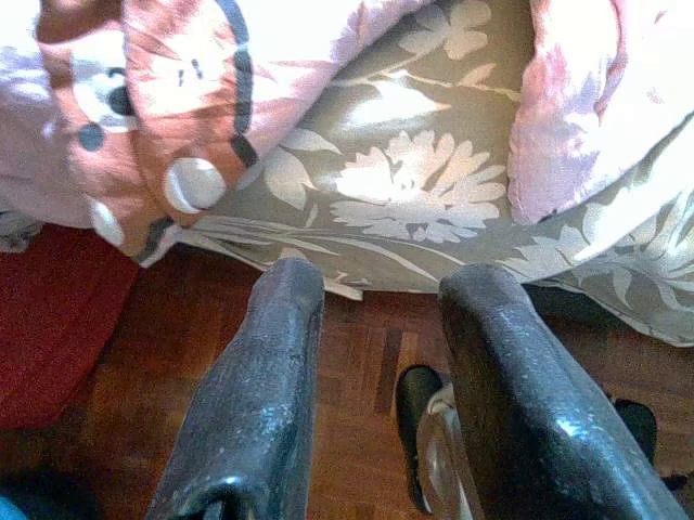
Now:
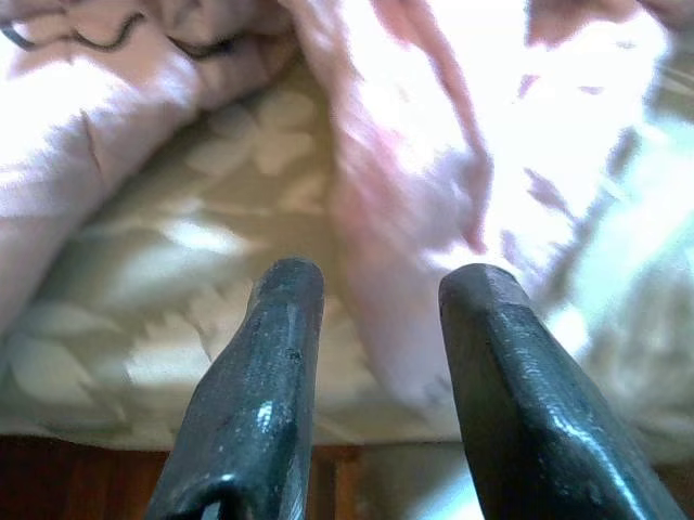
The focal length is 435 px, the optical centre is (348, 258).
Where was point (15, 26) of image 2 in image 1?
out of view
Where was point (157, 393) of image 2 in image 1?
[349, 204]
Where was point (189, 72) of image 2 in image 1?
out of view
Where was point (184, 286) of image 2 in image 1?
[386, 129]
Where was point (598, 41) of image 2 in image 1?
out of view
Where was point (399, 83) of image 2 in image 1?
out of view
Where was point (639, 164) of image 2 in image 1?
out of view
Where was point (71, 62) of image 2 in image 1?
out of view
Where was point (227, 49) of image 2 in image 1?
out of view
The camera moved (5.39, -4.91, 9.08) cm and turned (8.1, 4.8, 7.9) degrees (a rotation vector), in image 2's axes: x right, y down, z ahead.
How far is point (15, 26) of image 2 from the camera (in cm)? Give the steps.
Match in image 1: out of view, so can't triangulate
Depth ≈ 14.0 cm
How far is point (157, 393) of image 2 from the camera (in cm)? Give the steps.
Match in image 1: (349, 204)
Lens distortion: small
Without the rotation = (349, 204) rotated by (-8.1, -4.8, -7.9) degrees = (309, 268)
Parallax in x = 309 − 157 = 152 px
Pixels from centre = 309 − 348 = -39 px
Depth = (focal length × move right − pixels from centre × move ahead) / parallax = (435 × 5.39 − (-39) × 9.08) / 152 = (2344.65 − (-354.12)) / 152 = 2698.77 / 152 = 17.8 cm
